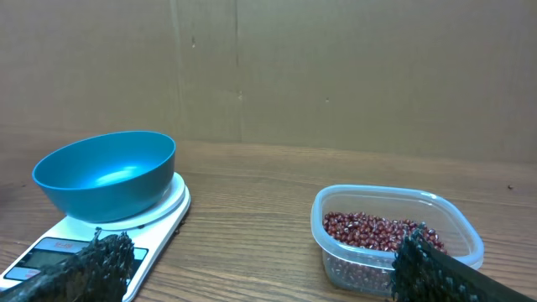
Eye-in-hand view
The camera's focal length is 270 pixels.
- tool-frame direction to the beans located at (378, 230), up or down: Down.
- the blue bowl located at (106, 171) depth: 41.8 cm.
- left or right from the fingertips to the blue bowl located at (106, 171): Left.
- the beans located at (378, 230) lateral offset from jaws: Right: 12.8 cm.
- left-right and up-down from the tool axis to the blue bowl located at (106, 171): Left: 24.9 cm; down: 13.3 cm.
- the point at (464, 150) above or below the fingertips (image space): Above.
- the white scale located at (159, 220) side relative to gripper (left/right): Left.
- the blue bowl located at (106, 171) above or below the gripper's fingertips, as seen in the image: Above.
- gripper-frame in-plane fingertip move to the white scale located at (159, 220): Left: 14.2 cm; down: 16.3 cm.
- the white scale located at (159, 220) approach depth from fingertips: 21.5 cm.
